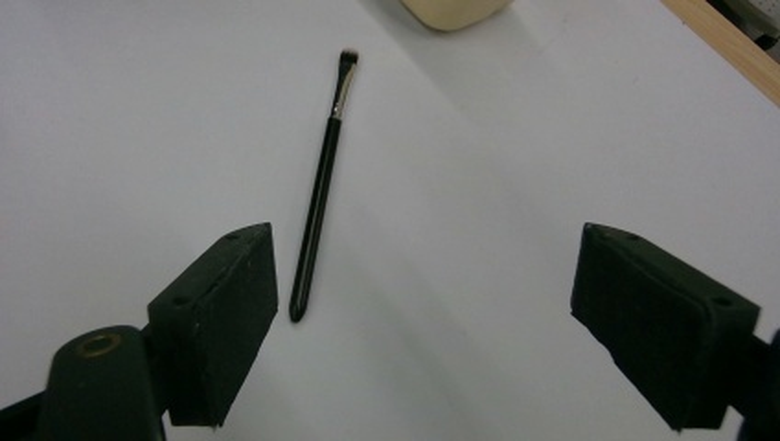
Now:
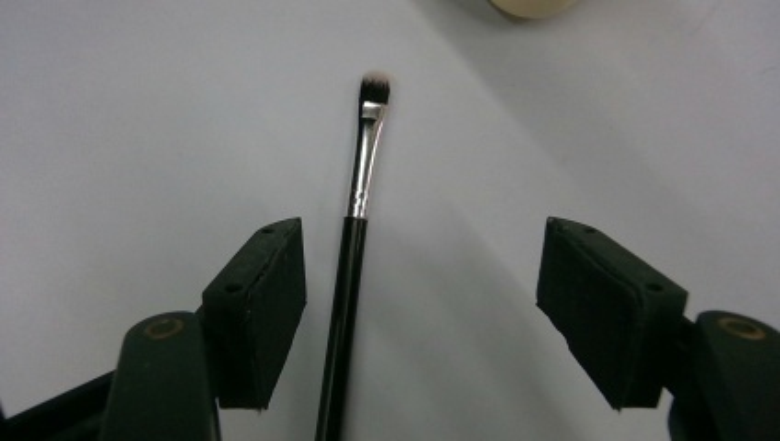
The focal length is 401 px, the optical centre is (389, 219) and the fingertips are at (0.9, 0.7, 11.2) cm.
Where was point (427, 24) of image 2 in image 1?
[382, 29]
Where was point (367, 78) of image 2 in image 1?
[344, 50]
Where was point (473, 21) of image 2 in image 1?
[408, 30]
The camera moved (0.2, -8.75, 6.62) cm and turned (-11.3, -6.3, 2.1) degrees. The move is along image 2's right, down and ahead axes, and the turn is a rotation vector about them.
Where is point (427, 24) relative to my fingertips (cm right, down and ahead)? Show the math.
In image 1: (382, 29)
Lens distortion: small
Corrected for the turn = (382, 29) rotated by (11.3, 6.3, -2.1) degrees = (419, -81)
Parallax in y = -81 - 24 = -105 px
Pixels from centre = -81 - 219 = -300 px
Depth = (focal length * move down - pixels from centre * move ahead) / parallax = (401 * (-8.75) - (-300) * 6.62) / (-105) = (-3508.75 - (-1986)) / (-105) = -1522.75 / (-105) = 14.5 cm
Right of the camera = (x - centre x) * depth / focal length = (427 - 389) * 14.5 / 401 = 1.4 cm
Down from the camera = (y - centre y) * depth / focal length = (24 - 219) * 14.5 / 401 = -7.1 cm
From the fingertips = (right, down, depth) - fingertips = (1.4, -7.1, 14.5) - (0.9, 0.7, 11.2) = (0.5, -7.8, 3.3) cm
Between the fingers? no
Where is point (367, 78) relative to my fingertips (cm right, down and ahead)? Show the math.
In image 1: (344, 50)
Lens distortion: small
Corrected for the turn = (344, 50) rotated by (11.3, 6.3, -2.1) degrees = (378, -50)
Parallax in y = -50 - 78 = -128 px
Pixels from centre = -50 - 219 = -269 px
Depth = (focal length * move down - pixels from centre * move ahead) / parallax = (401 * (-8.75) - (-269) * 6.62) / (-128) = (-3508.75 - (-1780.78)) / (-128) = -1727.97 / (-128) = 13.5 cm
Right of the camera = (x - centre x) * depth / focal length = (367 - 389) * 13.5 / 401 = -0.7 cm
Down from the camera = (y - centre y) * depth / focal length = (78 - 219) * 13.5 / 401 = -4.7 cm
From the fingertips = (right, down, depth) - fingertips = (-0.7, -4.7, 13.5) - (0.9, 0.7, 11.2) = (-1.6, -5.4, 2.3) cm
Between the fingers? no
